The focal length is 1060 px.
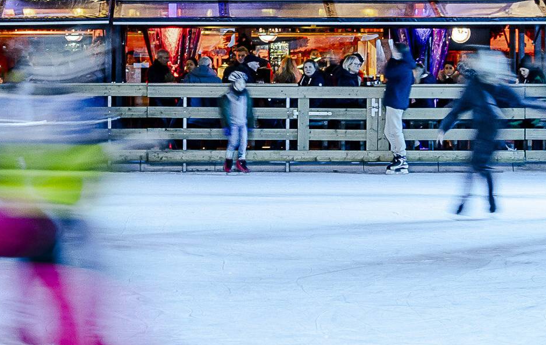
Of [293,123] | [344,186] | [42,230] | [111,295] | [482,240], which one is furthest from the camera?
[293,123]

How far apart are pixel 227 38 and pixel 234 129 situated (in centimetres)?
450

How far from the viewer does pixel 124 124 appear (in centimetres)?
1439

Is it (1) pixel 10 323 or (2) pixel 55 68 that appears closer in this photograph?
(2) pixel 55 68

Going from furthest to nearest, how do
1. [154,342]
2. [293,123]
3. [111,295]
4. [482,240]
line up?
[293,123] → [482,240] → [111,295] → [154,342]

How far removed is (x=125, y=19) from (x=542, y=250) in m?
9.05

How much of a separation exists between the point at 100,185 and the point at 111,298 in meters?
1.85

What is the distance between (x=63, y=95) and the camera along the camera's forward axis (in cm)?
439

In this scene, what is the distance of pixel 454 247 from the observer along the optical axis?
7.98 metres

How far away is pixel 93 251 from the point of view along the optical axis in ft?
14.8

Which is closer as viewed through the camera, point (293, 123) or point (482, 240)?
point (482, 240)

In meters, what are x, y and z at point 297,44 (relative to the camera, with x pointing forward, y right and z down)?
(17.63, 0.41, -2.13)

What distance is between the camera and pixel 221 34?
696 inches

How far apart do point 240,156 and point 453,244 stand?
19.1 ft

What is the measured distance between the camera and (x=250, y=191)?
1165 cm

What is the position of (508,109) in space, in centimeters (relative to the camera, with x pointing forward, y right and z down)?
(1421, 315, -84)

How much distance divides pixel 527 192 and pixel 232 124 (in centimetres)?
381

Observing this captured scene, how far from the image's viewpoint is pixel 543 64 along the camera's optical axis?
1558 centimetres

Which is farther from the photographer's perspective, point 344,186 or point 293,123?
point 293,123

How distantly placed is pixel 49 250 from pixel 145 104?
10.7 m

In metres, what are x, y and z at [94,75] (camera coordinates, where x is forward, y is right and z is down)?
(4.98, -0.84, -0.46)

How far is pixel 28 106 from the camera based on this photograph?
4.38m

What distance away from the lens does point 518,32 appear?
15897mm
